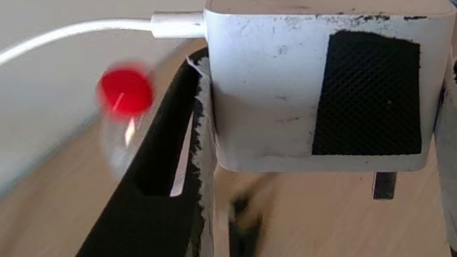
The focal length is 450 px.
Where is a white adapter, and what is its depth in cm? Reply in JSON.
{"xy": [330, 47], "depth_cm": 10.9}
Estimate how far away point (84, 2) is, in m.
0.451
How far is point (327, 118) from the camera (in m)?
0.115
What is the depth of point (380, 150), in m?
0.117
